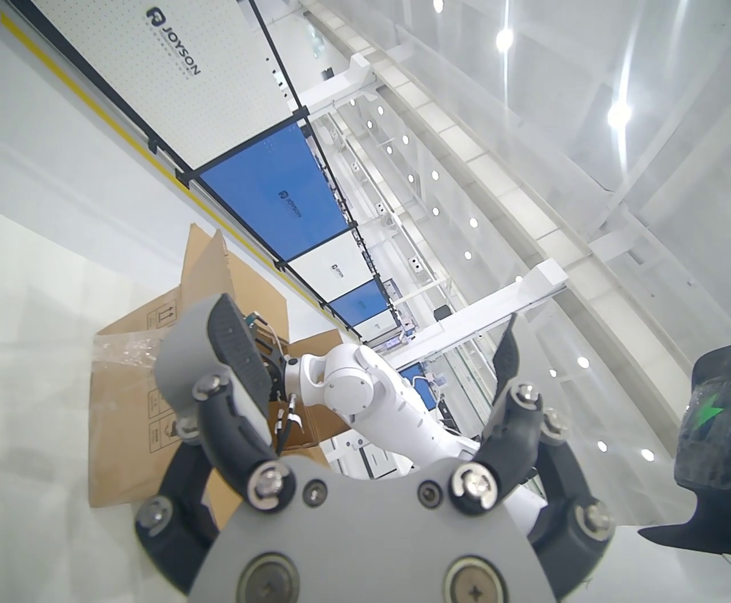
What is the Euclidean distance between the box at (x=132, y=410) and the spot at pixel (x=335, y=312)?
=> Approx. 4694 mm
What is the Euclidean distance between the spot at pixel (x=231, y=112) and the spot at pixel (x=327, y=372)?
=> Approx. 2403 mm
What is the Euclidean distance between the spot at pixel (x=384, y=212) and the spot at pixel (x=73, y=313)?
=> Approx. 7405 mm
What is the Euclidean distance between the spot at pixel (x=258, y=245) and the spot at pixel (x=126, y=581)?
=> Approx. 3164 mm
How far away from the viewer does the box at (x=132, y=410) sit?
=> Approx. 308 mm
